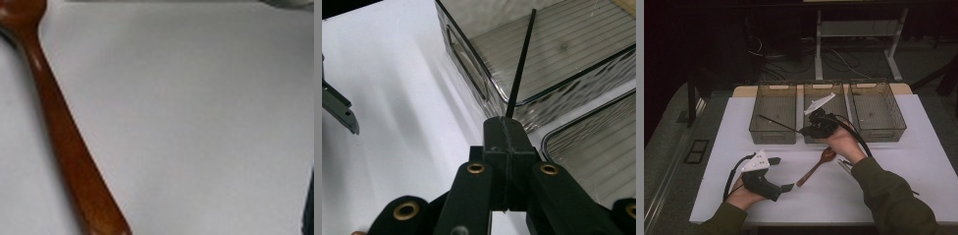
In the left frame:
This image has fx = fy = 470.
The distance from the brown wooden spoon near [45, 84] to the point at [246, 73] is 11.1 centimetres.
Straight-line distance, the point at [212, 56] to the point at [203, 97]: 3.4 centimetres.
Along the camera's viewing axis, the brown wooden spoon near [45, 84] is 19.5 centimetres out.
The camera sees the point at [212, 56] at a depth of 25.9 centimetres.
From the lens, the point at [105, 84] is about 22.1 centimetres away.
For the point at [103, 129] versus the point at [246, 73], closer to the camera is the point at [103, 129].
